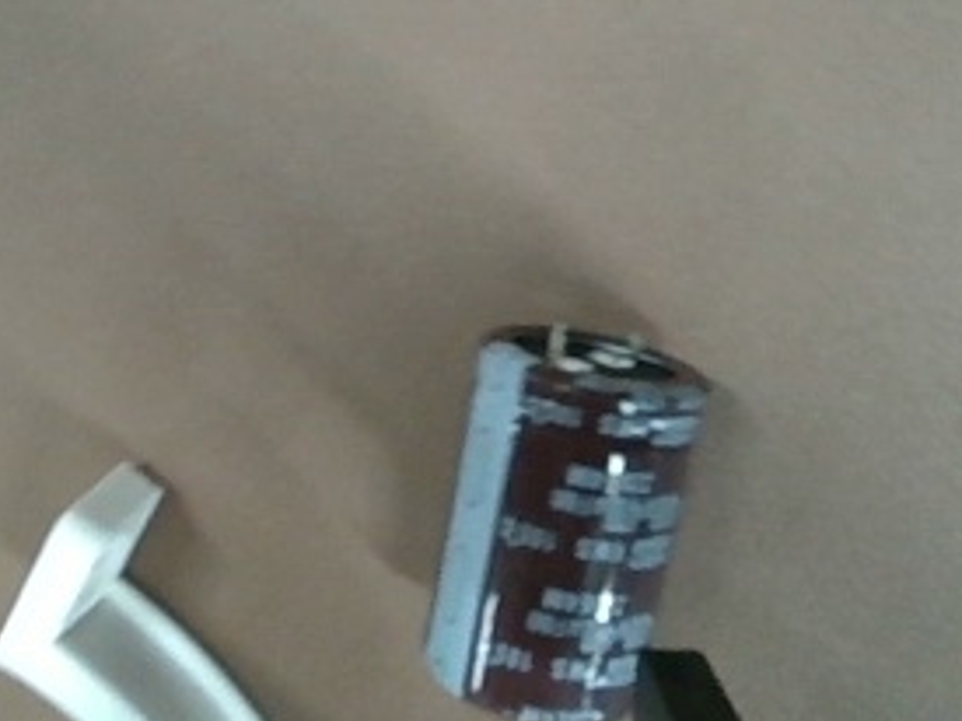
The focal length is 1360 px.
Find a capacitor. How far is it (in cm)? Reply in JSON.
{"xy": [582, 421], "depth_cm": 16.6}
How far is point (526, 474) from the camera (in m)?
0.169
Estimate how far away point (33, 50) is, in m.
0.207
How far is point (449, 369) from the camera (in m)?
0.200
